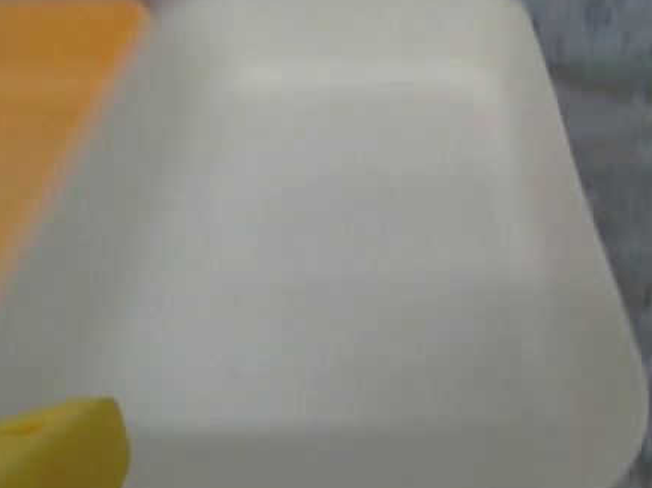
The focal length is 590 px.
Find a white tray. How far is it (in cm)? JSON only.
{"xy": [317, 250], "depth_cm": 34.5}
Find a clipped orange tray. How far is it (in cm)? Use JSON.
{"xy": [17, 68], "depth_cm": 45.4}
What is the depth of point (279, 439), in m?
0.267
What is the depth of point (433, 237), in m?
0.353
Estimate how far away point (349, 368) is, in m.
0.292
